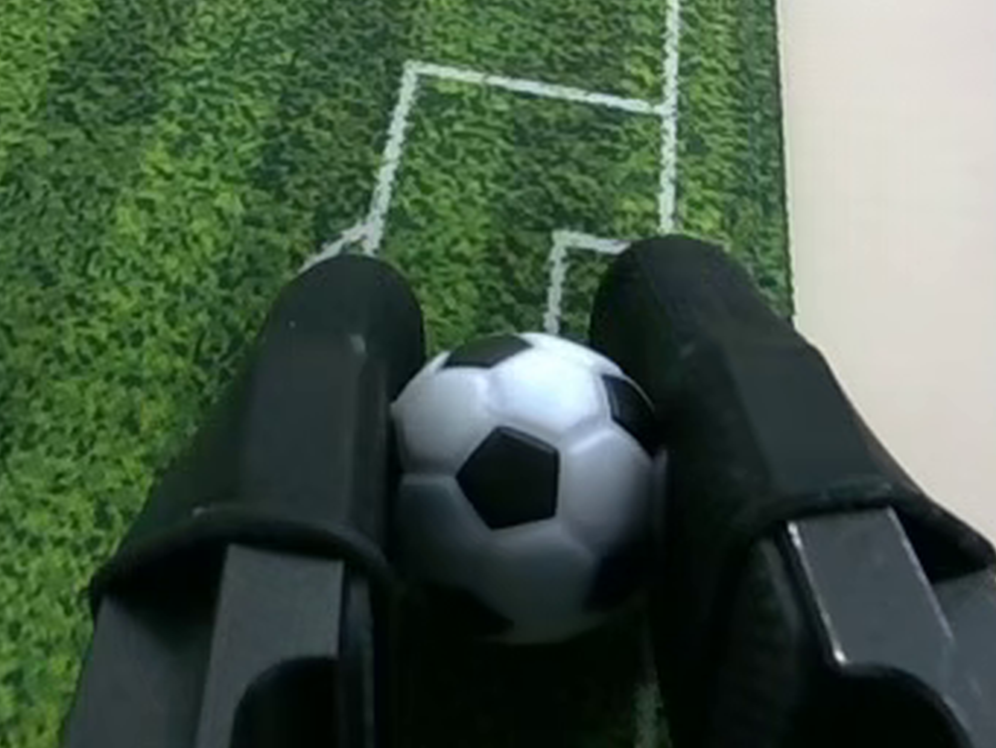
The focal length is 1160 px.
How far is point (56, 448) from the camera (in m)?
0.100
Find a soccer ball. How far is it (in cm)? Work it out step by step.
Pixel: (527, 495)
Edges: (527, 337), (527, 641)
Apparent size = 641 - 337 = 304 px
True size ≈ 2.1 cm
Distance from the camera = focal length × true size / apparent size = 1160 × 2.1 / 304 = 8.0 cm
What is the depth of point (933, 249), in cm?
12.7
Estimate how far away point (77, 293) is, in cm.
11.0
